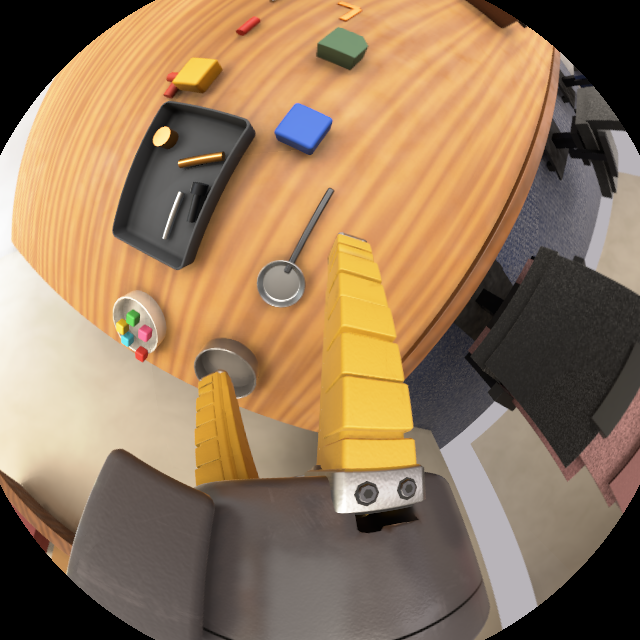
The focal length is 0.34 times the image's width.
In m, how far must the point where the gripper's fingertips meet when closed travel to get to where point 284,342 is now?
0.160

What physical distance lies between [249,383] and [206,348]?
0.311 ft

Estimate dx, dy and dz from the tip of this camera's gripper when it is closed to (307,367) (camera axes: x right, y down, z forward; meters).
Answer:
(-0.012, 0.046, 0.177)

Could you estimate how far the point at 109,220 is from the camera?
7.30 inches

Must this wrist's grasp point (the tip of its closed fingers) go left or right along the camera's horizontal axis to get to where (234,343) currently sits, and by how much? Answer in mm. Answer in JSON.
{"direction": "left", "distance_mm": 110}

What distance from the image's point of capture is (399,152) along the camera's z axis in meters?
0.188

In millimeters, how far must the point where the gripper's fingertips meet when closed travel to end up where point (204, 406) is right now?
73

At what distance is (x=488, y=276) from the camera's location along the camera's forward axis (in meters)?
0.917

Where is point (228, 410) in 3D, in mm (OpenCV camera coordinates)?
(-48, 48, 101)

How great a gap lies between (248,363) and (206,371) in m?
0.096

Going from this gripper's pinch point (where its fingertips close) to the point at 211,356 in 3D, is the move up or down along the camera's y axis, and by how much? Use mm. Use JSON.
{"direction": "down", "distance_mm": 31}

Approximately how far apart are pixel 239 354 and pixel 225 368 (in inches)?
2.43

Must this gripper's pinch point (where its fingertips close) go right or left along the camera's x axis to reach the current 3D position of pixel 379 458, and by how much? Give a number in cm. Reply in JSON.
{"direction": "right", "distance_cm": 1.8}

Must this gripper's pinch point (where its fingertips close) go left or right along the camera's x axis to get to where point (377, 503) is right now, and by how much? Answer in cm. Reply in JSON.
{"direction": "right", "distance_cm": 1.6}

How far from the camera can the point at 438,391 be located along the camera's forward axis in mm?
1471

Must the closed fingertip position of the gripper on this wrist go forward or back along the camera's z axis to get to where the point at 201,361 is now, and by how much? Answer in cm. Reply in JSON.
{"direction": "forward", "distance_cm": 15.7}

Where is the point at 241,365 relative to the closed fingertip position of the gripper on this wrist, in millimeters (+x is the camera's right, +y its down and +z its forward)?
(-111, 44, 165)

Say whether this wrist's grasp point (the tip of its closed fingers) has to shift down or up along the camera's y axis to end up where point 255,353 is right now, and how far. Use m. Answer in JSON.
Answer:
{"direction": "down", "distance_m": 0.024}

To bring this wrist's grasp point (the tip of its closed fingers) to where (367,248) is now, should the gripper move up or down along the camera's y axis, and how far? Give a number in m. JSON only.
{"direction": "up", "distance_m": 0.056}

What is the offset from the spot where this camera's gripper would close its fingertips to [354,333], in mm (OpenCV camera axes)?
(15, -20, -82)
